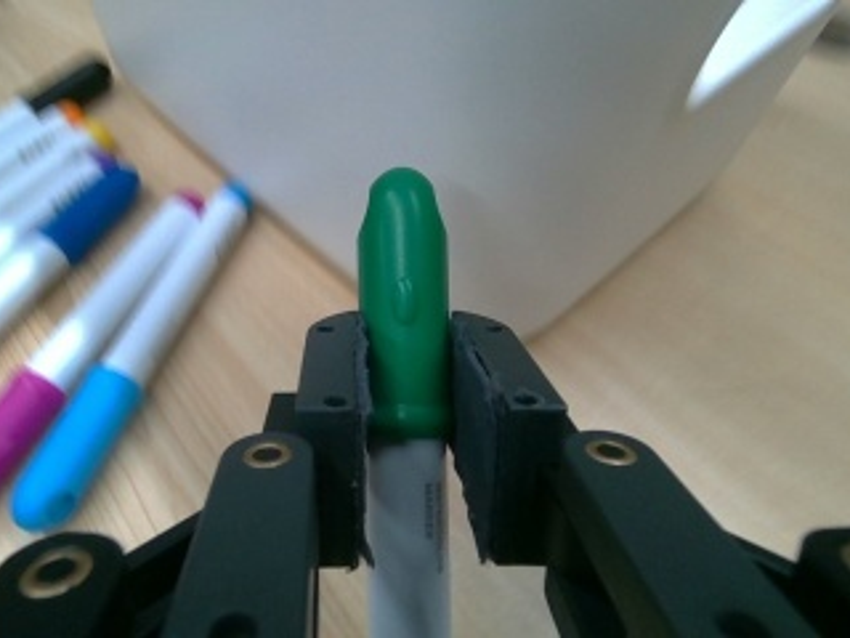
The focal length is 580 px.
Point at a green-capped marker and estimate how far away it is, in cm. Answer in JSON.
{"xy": [402, 253], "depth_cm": 10.1}
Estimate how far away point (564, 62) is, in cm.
10.1
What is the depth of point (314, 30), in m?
0.136
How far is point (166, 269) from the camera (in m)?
0.196
